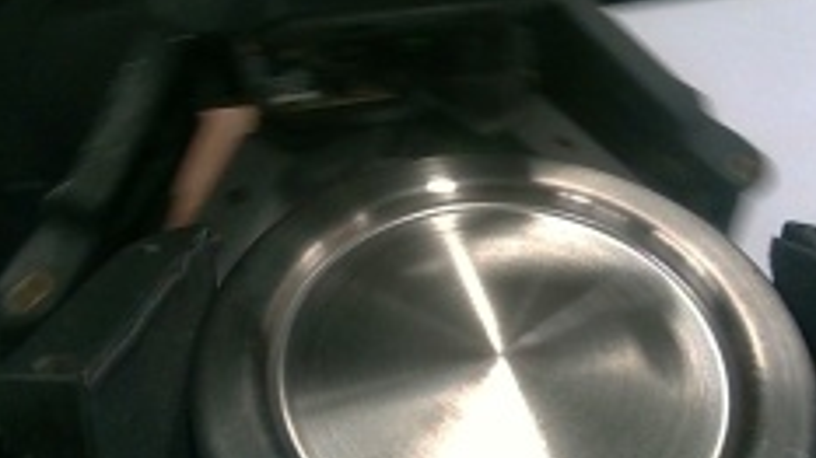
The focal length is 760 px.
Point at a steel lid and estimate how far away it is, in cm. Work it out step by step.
Position in the image: (506, 417)
Edge pixels: (197, 400), (814, 400)
Size in the image = 814 - 197 = 617 px
Actual size: about 6.1 cm
Depth = focal length * actual size / size in the image = 760 * 6.1 / 617 = 7.5 cm
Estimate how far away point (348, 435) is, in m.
0.073
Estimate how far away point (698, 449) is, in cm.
7.3
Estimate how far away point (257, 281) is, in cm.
8.2
